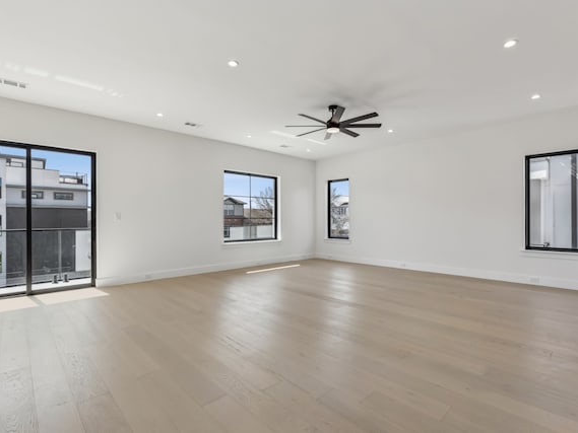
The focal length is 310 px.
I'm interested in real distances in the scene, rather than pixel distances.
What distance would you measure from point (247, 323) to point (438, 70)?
12.2 feet

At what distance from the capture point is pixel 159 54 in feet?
10.9

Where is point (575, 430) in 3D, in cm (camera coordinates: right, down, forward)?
(160, 120, 170)

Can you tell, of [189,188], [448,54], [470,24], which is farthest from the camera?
[189,188]

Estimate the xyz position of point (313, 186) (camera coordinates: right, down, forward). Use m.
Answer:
(0.73, -0.91, 9.12)

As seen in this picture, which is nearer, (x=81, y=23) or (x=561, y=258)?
(x=81, y=23)

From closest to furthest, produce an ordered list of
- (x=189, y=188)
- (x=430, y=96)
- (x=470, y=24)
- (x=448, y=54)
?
(x=470, y=24), (x=448, y=54), (x=430, y=96), (x=189, y=188)

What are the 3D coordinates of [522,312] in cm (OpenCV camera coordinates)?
(290, 120, 379)

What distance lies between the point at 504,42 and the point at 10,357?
5.44 m

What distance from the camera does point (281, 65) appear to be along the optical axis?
3536 millimetres

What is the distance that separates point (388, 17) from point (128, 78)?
10.3ft

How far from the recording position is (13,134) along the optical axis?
461 cm

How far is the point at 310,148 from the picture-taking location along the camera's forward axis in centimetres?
756

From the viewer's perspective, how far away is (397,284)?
545 cm

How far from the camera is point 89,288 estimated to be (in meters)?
5.25

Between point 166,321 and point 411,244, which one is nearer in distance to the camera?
point 166,321

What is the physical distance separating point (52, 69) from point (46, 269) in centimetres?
314

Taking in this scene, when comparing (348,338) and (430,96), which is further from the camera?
(430,96)

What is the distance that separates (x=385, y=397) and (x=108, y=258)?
5.13 m

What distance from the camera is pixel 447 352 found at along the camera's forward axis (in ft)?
8.87

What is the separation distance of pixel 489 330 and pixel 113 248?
18.8ft

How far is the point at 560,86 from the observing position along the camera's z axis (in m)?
4.08

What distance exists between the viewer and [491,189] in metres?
5.78
